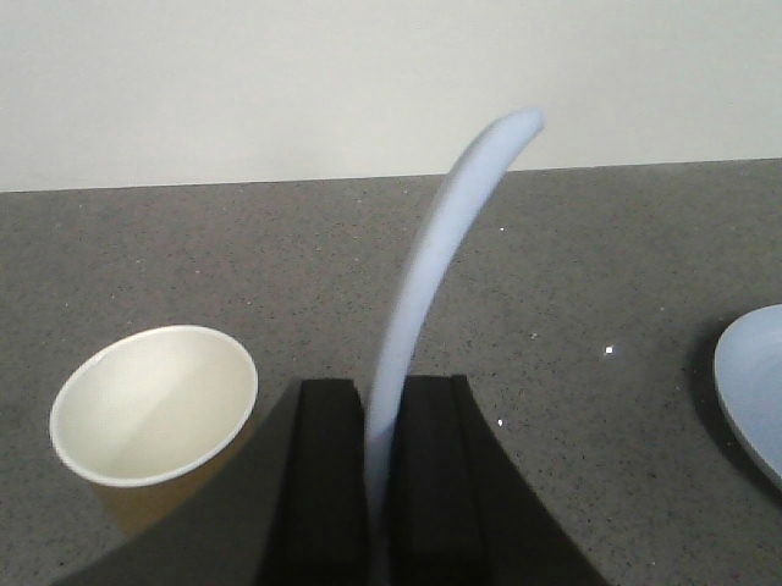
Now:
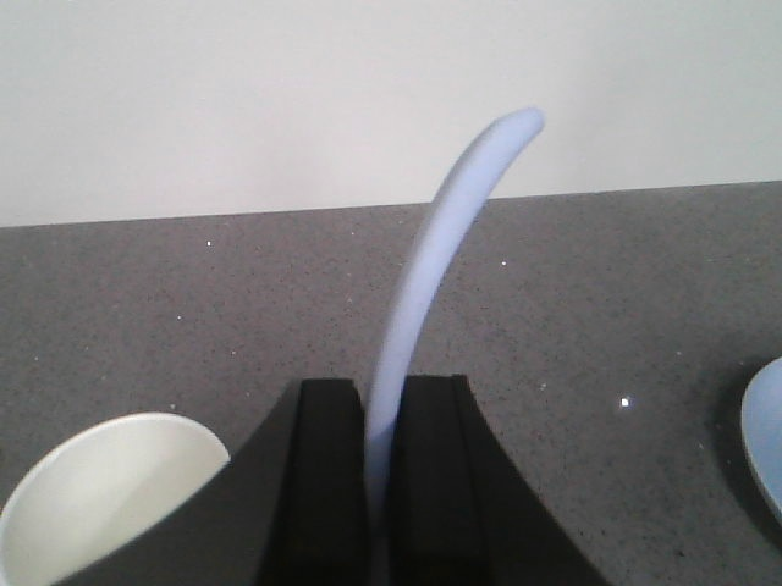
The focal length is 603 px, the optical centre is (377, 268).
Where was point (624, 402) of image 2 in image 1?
[609, 349]
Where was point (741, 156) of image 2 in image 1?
[731, 134]
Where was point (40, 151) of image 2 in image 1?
[68, 119]
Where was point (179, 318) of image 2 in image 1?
[197, 272]
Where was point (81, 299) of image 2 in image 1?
[106, 255]
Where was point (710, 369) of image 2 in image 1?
[690, 323]
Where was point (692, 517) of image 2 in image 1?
[665, 446]
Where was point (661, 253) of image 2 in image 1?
[651, 222]
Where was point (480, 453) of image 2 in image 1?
on the gripper
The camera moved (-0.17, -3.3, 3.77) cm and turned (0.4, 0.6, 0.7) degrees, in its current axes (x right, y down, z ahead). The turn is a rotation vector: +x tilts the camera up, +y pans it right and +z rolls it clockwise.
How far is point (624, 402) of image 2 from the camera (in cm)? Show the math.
Same point in image 1: (609, 349)
Lens distortion: small
Without the rotation = (609, 349) rotated by (-0.4, -0.6, -0.7) degrees = (603, 350)
Disparity in y = 350 - 402 = -52 px
Pixels from centre = 350 - 268 = 82 px
Depth = (focal length × move down - pixels from centre × move ahead) / disparity = (603 × (-3.3) - 82 × 3.77) / (-52) = (-1989.9 - 309.14) / (-52) = -2299.04 / (-52) = 44.2 cm
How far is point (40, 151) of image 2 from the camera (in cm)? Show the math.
Same point in image 1: (68, 119)
Lens distortion: small
Without the rotation = (68, 119) rotated by (-0.4, -0.6, -0.7) degrees = (59, 126)
Disparity in y = 126 - 151 = -25 px
Pixels from centre = 126 - 268 = -142 px
Depth = (focal length × move down - pixels from centre × move ahead) / disparity = (603 × (-3.3) - (-142) × 3.77) / (-25) = (-1989.9 - (-535.34)) / (-25) = -1454.56 / (-25) = 58.2 cm
